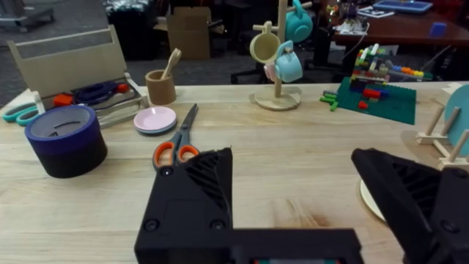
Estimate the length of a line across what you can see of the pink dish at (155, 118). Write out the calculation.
Physical size ~ 8.0 cm
Opposite edges: (134, 118), (175, 118)
Size in the image = 175 - 134 = 41 px
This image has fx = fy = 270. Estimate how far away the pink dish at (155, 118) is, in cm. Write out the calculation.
Depth = focal length * physical size / size in the image = 270 * 8.0 / 41 = 52.7 cm
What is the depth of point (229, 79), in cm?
269.8
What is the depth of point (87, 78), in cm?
56.7
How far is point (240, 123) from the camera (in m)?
0.53
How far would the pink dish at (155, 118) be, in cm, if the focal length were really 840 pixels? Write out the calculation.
Depth = focal length * physical size / size in the image = 840 * 8.0 / 41 = 163.9 cm
